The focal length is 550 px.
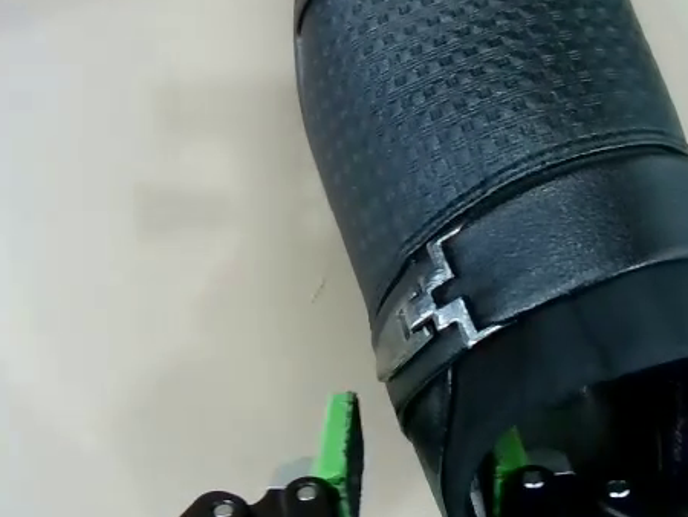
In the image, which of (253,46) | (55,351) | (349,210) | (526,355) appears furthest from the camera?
(55,351)

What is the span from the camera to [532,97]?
106 millimetres

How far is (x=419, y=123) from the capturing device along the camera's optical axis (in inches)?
4.50

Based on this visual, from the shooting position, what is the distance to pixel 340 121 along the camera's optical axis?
0.423 ft

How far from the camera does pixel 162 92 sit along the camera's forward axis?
0.535ft

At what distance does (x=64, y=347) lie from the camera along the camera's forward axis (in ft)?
0.605

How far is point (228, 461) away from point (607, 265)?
157 millimetres

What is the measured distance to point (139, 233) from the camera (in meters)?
0.174

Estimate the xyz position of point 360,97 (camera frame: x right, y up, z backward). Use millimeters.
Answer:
(3, 37, -123)

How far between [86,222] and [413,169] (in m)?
0.118

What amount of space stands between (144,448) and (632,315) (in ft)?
0.583

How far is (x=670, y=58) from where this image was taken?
0.523ft

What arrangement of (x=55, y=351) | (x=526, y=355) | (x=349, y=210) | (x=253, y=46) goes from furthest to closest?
(x=55, y=351) > (x=253, y=46) > (x=349, y=210) > (x=526, y=355)

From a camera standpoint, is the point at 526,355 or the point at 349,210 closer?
the point at 526,355

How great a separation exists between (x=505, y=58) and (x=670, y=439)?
0.096 m

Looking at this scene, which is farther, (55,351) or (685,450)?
(55,351)

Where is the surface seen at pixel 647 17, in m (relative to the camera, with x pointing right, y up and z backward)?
(0.102, 0.084, -0.156)

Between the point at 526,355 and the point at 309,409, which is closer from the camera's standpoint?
the point at 526,355

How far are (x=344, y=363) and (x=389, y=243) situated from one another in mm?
78

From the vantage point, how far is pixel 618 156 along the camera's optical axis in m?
0.099

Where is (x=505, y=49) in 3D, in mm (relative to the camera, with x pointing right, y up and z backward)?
(34, 45, -109)

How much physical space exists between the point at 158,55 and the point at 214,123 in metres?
0.029

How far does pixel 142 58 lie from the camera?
160mm
